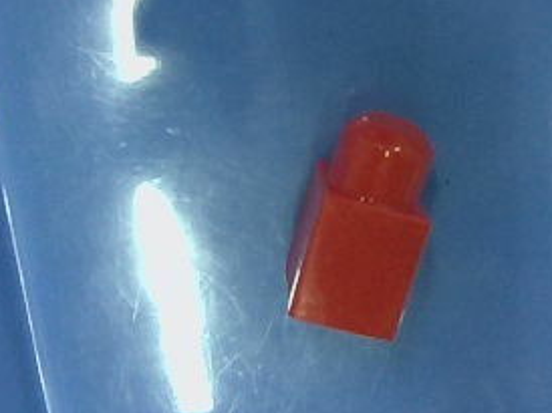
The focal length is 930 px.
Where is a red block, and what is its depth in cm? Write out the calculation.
Pixel: (361, 224)
Opposite edges: (331, 327), (399, 116)
Apparent size = √((399 − 331)² + (327 − 116)²) = 222 px
Physical size ≈ 6.1 cm
Distance = focal length × physical size / apparent size = 930 × 6.1 / 222 = 25.6 cm
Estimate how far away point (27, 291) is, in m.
0.281
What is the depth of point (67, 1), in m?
0.258
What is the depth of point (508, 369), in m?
0.301
